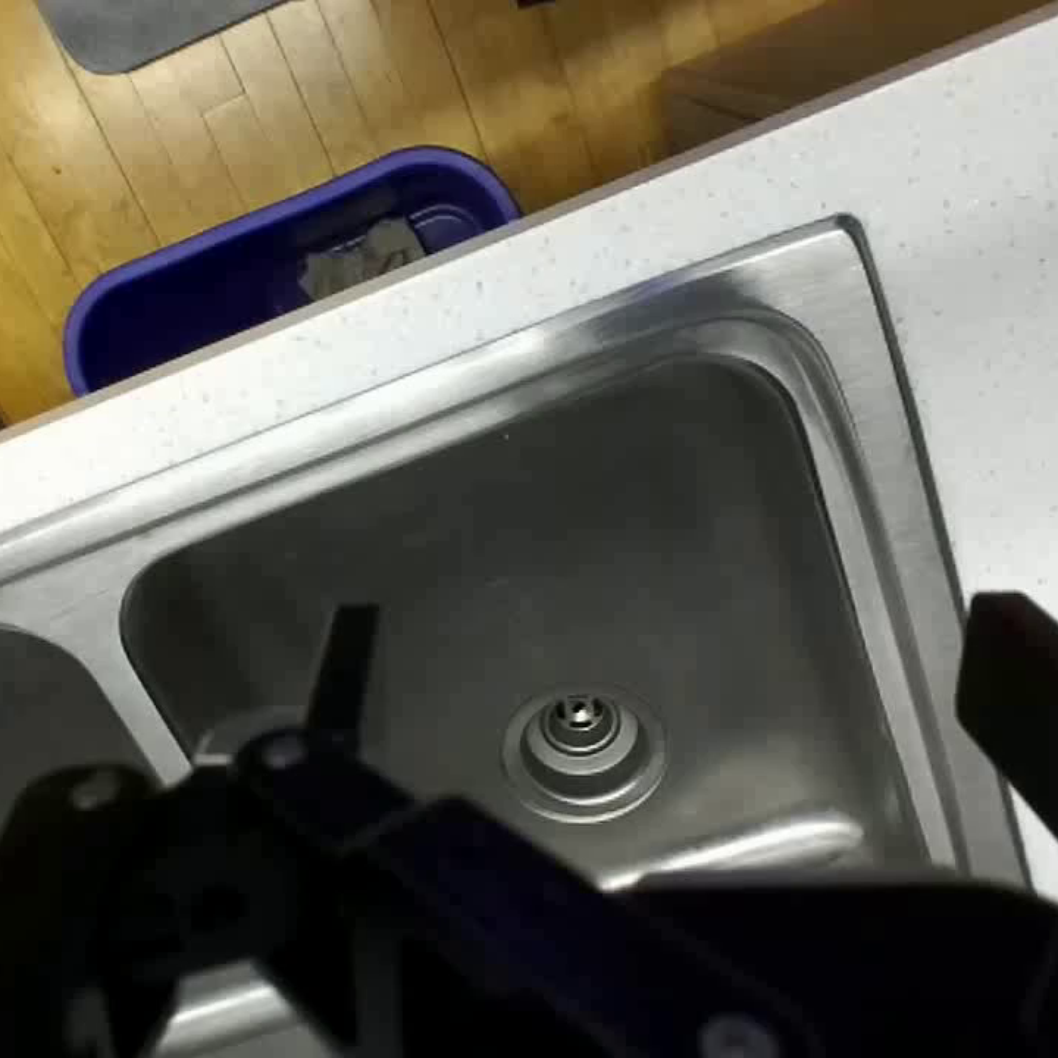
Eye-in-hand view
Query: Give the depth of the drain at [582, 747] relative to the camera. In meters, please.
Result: Approx. 0.75 m
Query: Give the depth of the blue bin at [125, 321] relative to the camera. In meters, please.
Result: Approx. 0.91 m
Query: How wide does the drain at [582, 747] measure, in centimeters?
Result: Approx. 11 cm
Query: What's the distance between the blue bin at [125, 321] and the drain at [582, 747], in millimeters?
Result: Approx. 522 mm
